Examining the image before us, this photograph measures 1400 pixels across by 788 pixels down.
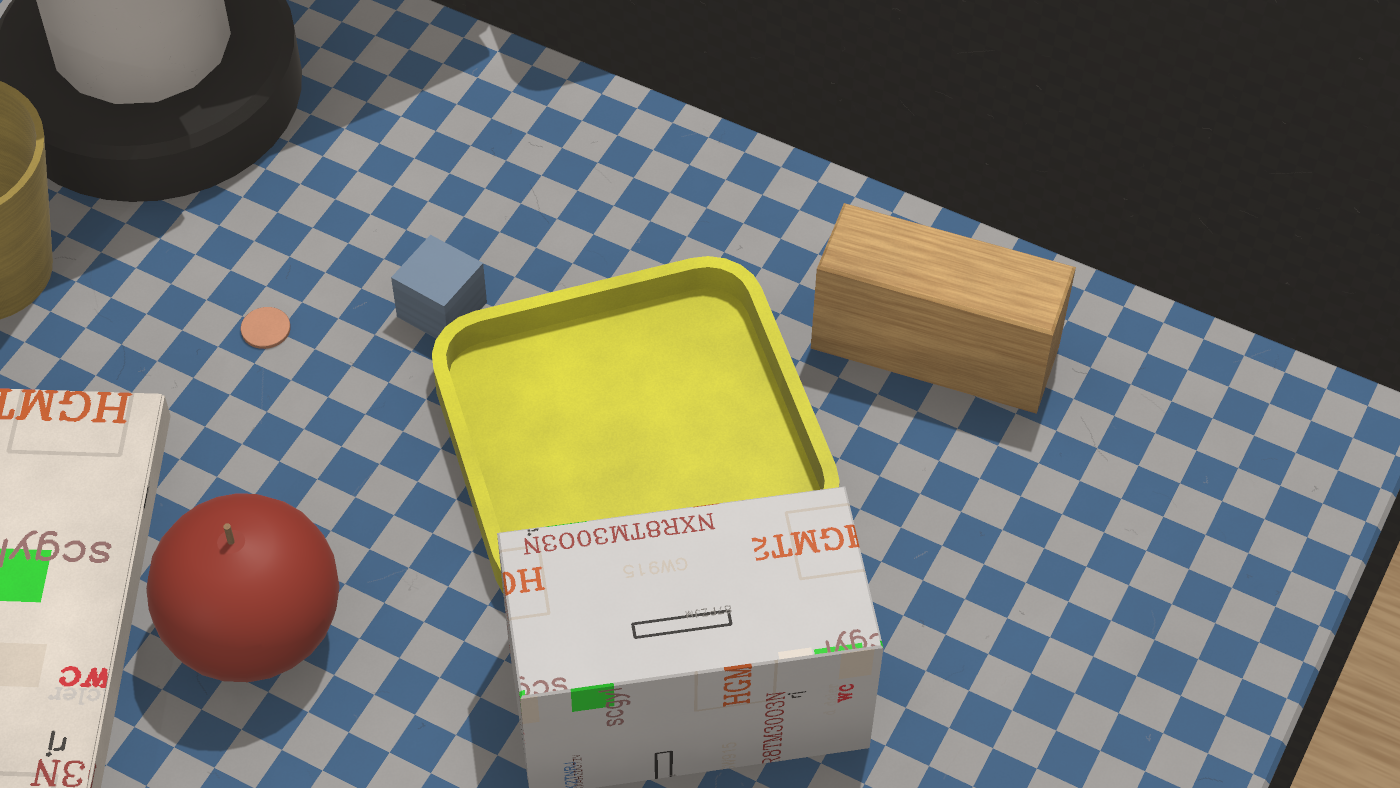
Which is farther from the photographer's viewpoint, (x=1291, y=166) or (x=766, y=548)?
(x=1291, y=166)

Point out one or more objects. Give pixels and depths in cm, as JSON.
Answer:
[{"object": "block", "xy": [940, 307], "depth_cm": 97.6}]

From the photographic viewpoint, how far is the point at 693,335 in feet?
3.371

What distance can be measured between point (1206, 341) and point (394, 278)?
12.97 inches

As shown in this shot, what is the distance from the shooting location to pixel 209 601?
0.891 metres

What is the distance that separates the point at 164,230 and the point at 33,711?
0.235 meters

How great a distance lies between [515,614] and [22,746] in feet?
0.620

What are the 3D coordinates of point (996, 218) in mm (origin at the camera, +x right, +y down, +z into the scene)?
(170, -101, 1455)

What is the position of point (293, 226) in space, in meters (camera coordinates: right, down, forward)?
(-0.170, -0.070, 1.062)

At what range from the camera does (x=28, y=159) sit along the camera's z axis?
1020 mm

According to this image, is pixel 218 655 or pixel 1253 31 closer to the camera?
pixel 218 655

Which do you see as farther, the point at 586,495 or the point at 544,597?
the point at 586,495

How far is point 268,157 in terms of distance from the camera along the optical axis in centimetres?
108.4

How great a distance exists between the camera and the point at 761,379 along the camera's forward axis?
1.015 m

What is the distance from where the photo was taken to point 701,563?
0.881 metres

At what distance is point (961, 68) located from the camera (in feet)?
4.508

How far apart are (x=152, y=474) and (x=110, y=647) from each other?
79mm

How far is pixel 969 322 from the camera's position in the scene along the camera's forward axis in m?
0.978
